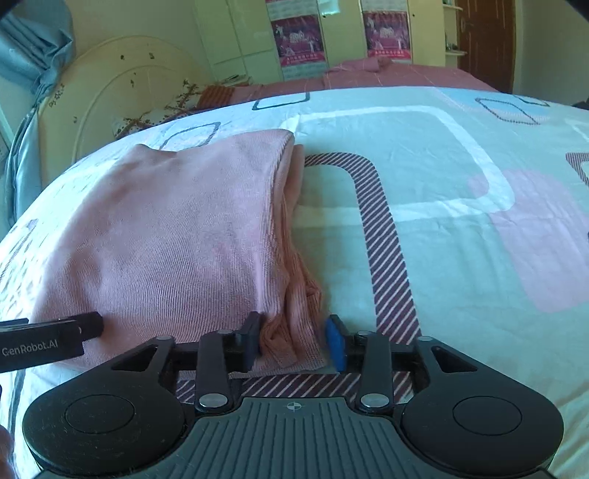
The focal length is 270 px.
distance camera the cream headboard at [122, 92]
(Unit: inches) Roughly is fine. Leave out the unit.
37
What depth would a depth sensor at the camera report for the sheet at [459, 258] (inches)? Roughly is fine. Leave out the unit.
6
